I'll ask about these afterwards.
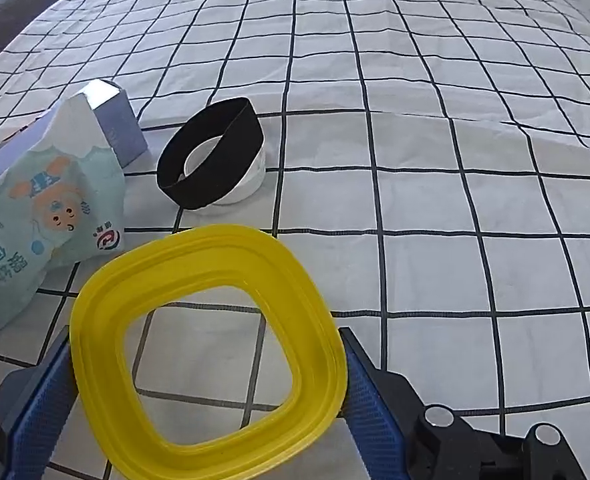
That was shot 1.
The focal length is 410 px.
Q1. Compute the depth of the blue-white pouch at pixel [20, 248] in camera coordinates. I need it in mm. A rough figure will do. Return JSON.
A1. {"result_mm": 141}

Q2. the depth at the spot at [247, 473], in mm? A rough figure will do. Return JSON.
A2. {"result_mm": 91}

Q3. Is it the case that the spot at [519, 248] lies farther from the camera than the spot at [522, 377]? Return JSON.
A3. {"result": true}

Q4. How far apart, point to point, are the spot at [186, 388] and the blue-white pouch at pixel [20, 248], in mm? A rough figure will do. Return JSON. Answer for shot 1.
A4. {"result_mm": 89}

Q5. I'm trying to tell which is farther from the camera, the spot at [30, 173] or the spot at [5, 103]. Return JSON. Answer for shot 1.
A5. {"result": "spot at [5, 103]"}

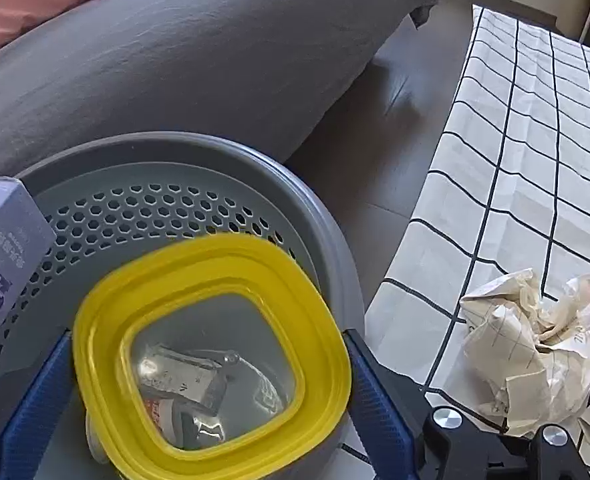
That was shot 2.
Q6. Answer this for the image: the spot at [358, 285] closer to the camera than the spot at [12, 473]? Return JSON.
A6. {"result": false}

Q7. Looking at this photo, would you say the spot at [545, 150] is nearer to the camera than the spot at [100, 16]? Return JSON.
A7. {"result": true}

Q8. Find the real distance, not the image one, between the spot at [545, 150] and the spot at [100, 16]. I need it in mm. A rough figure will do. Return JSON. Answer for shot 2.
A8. {"result_mm": 443}

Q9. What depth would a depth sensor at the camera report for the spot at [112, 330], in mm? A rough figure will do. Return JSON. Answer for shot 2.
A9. {"result_mm": 108}

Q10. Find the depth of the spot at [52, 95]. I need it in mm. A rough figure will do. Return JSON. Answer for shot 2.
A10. {"result_mm": 295}

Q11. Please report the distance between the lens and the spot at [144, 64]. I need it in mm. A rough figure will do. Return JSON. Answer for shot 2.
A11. {"result_mm": 345}

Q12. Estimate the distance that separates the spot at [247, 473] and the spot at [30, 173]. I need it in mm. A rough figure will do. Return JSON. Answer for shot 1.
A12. {"result_mm": 134}

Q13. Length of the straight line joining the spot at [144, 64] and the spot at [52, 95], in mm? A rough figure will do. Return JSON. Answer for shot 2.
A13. {"result_mm": 93}

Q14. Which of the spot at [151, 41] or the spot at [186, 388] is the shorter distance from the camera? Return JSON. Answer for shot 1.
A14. {"result": "spot at [186, 388]"}

